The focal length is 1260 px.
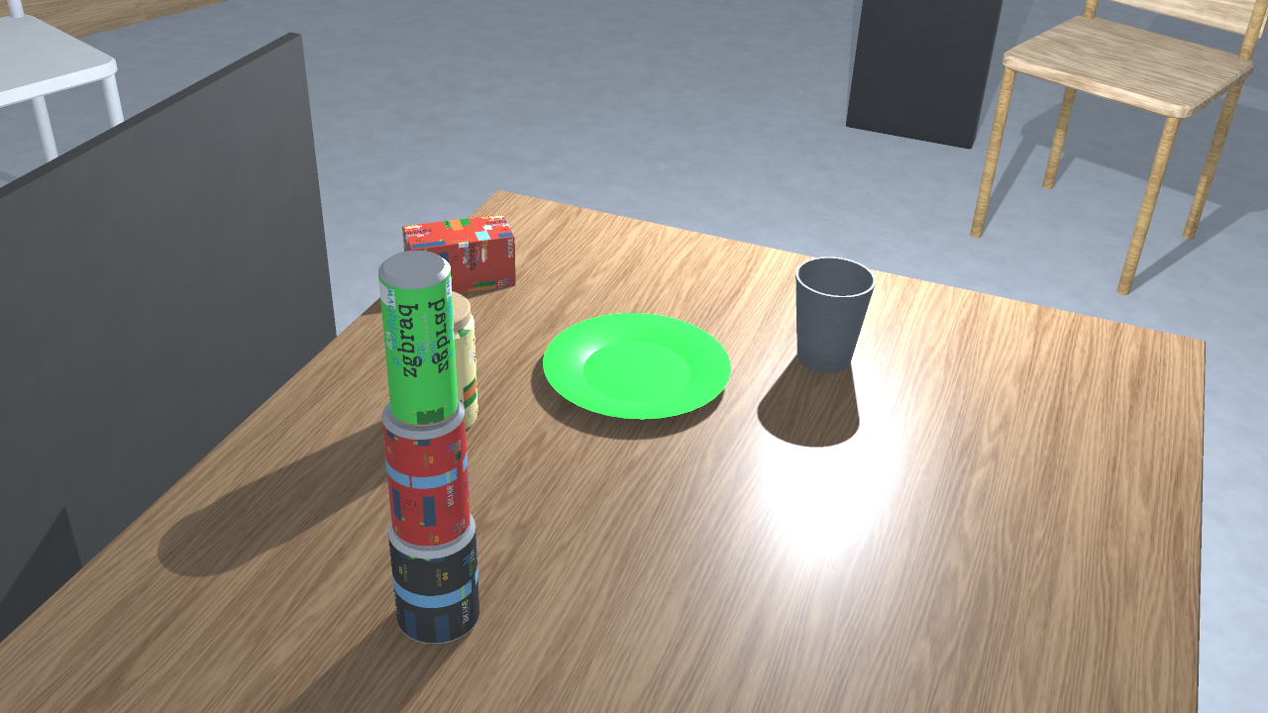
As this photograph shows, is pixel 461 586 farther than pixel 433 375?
Yes

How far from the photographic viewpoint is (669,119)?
3.626m

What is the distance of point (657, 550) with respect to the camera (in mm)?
1224

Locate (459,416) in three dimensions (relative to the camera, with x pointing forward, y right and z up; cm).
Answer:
(100.9, -14.0, -4.8)

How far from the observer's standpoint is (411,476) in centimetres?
101.0

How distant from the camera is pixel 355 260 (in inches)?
113.98

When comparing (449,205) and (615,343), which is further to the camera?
(449,205)

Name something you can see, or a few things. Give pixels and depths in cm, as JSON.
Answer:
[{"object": "can", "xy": [427, 479], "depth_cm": 101.1}, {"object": "box", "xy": [469, 250], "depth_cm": 157.6}]

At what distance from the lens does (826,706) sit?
1071mm

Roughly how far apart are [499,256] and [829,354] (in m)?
0.435

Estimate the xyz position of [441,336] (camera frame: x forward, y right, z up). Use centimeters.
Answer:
(95.1, -14.5, 1.5)

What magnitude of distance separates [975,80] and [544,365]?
234.3cm

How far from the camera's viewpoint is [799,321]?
146.7 cm

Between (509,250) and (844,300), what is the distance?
0.438 meters

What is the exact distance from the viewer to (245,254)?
184.9 cm

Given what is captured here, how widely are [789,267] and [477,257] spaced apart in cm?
41.7

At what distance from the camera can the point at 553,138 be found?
349.2 centimetres

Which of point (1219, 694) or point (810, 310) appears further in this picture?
point (1219, 694)
